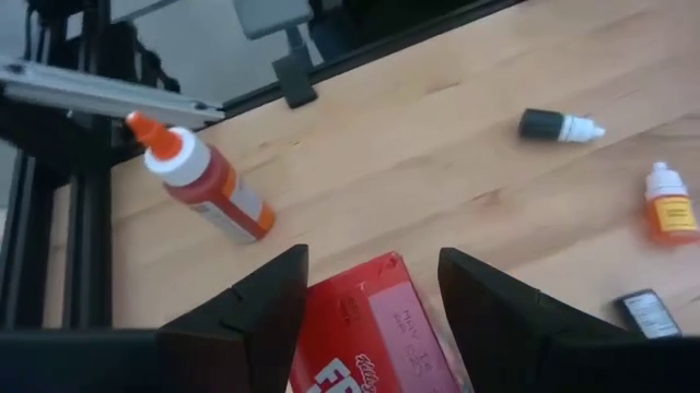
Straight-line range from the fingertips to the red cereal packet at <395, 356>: 29 mm.
